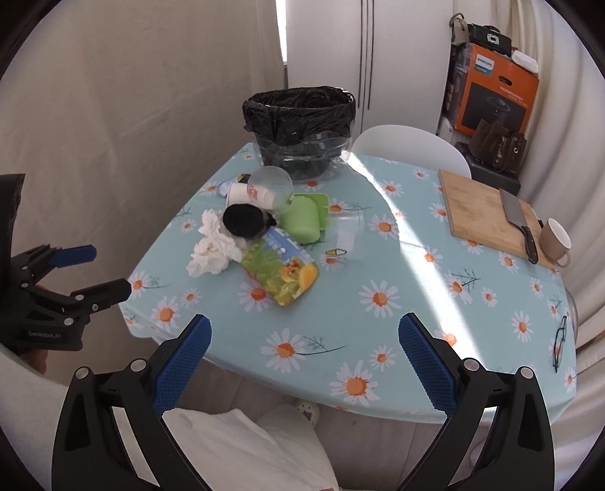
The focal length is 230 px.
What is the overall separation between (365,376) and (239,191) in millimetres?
379

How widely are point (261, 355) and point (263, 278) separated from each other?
0.352 ft

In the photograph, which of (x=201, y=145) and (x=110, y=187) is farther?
(x=201, y=145)

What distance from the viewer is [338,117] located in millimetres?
386

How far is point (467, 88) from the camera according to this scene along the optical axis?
0.705m

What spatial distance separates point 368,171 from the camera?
0.548 meters

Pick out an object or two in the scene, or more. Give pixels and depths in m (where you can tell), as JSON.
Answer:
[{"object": "beige mug", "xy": [556, 236]}, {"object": "white chair", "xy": [412, 145], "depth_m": 0.607}, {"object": "cleaver", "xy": [516, 223]}]

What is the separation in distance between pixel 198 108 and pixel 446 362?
91.4 cm

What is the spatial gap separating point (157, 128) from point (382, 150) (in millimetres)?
690

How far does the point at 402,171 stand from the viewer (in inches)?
21.60

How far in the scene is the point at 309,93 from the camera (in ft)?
1.682

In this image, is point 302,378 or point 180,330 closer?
point 302,378

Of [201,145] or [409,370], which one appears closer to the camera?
[409,370]

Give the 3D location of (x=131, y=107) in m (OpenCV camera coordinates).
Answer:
(-0.460, -0.390, 0.412)

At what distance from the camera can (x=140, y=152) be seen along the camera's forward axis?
0.501 metres

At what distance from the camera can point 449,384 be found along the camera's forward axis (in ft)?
0.193

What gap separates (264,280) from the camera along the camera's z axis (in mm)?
325

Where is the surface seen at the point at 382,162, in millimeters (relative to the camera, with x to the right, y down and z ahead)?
(220, -241, 578)
